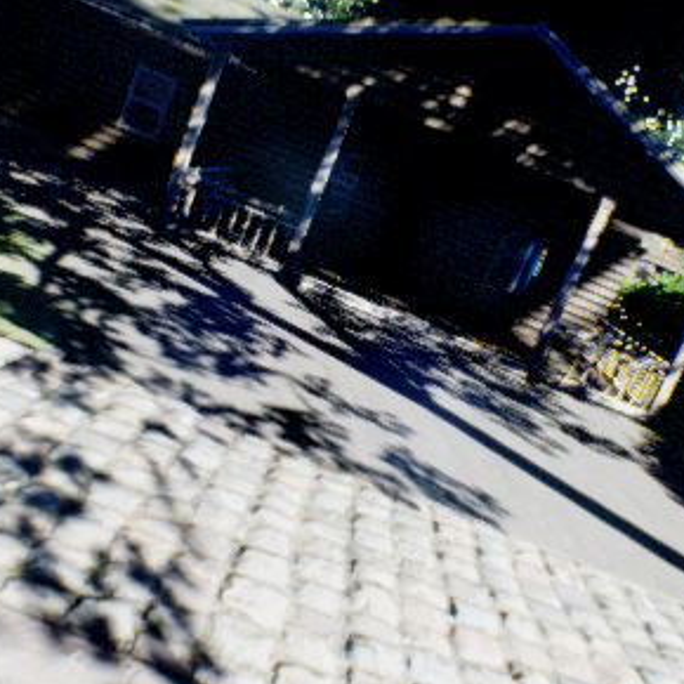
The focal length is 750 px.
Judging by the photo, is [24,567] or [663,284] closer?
[24,567]

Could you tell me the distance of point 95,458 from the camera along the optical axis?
517cm

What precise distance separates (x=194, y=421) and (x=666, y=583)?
15.3 ft

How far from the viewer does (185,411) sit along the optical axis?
6620mm

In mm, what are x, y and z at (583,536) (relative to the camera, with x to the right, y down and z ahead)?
(2399, 1905, 7549)

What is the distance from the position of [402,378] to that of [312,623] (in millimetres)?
6369

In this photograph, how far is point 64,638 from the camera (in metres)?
3.62

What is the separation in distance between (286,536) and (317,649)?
3.42 feet

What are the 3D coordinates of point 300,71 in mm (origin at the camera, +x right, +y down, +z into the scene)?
(-734, -4871, 13282)

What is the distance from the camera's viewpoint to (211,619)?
4.13 metres

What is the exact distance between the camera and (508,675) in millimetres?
4642

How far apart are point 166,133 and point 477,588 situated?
1567 cm

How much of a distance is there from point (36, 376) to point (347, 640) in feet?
10.7

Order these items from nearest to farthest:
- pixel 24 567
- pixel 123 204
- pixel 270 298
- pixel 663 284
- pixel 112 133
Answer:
pixel 24 567
pixel 270 298
pixel 123 204
pixel 112 133
pixel 663 284

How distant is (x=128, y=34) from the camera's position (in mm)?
18049

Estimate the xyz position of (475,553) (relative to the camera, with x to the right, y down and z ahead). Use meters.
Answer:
(1.08, 1.68, 6.16)

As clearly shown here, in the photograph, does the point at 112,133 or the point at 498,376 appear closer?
the point at 498,376

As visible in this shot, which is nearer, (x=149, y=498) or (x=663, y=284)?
(x=149, y=498)

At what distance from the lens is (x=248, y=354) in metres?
8.87

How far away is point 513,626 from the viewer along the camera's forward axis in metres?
5.22

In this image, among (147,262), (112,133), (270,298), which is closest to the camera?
(147,262)

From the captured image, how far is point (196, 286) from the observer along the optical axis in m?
11.0

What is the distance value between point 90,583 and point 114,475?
112 centimetres
